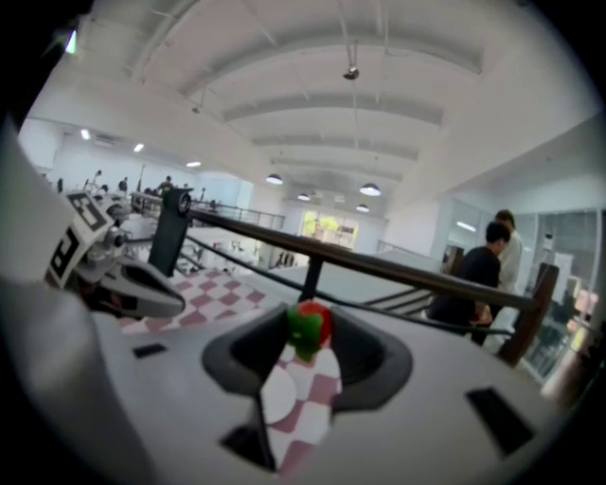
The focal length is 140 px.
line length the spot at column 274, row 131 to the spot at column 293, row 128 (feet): 2.5
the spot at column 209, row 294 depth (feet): 1.7
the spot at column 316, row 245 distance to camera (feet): 2.0
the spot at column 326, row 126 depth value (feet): 11.0
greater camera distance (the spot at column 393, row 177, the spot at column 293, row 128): spot at column 393, row 177
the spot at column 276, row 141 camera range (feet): 14.9
